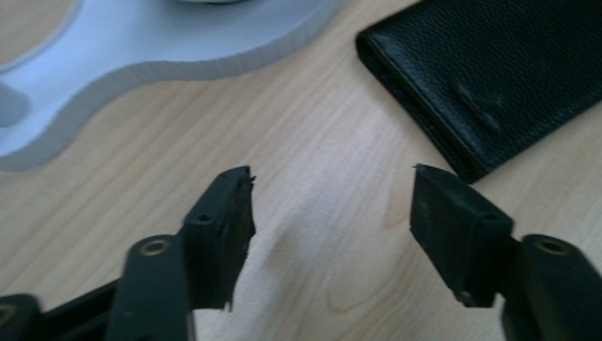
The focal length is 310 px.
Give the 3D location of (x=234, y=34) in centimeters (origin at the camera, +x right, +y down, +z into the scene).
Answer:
(-3.6, -7.3, 16.6)

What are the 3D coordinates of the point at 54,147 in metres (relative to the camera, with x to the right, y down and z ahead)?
(-0.128, -0.012, 0.159)

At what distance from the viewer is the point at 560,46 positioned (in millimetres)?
145

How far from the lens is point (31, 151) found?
15.3 centimetres

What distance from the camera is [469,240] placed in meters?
0.072

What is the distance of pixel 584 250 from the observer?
0.127 m

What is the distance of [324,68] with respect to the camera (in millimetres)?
170

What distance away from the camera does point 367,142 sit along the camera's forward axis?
0.152 meters

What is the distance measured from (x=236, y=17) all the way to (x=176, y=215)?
112 millimetres

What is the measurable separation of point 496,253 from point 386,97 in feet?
0.348

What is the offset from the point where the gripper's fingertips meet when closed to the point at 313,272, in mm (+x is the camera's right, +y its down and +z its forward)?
(-5, 36, 18)

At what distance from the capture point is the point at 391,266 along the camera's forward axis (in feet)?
0.428

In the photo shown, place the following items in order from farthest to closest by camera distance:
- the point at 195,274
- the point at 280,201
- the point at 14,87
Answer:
1. the point at 14,87
2. the point at 280,201
3. the point at 195,274

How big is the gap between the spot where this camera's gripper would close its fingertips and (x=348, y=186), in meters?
0.033

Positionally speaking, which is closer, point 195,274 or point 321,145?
point 195,274

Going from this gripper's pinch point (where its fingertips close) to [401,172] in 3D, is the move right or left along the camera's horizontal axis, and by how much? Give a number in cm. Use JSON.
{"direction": "right", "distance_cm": 3.7}

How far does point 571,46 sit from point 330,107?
0.117 metres

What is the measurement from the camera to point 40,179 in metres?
0.157

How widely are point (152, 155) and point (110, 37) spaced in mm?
77

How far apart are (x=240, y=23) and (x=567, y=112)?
0.164 metres

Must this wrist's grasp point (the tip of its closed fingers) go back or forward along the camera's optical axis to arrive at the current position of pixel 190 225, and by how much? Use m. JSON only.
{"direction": "back", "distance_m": 0.043}

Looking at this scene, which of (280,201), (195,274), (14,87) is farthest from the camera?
(14,87)

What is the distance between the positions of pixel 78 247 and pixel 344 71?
0.158 metres

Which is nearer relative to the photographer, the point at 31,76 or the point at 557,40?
the point at 557,40

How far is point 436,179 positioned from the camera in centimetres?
8.8

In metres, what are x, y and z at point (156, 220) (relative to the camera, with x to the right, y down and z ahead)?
(-0.068, 0.024, 0.145)
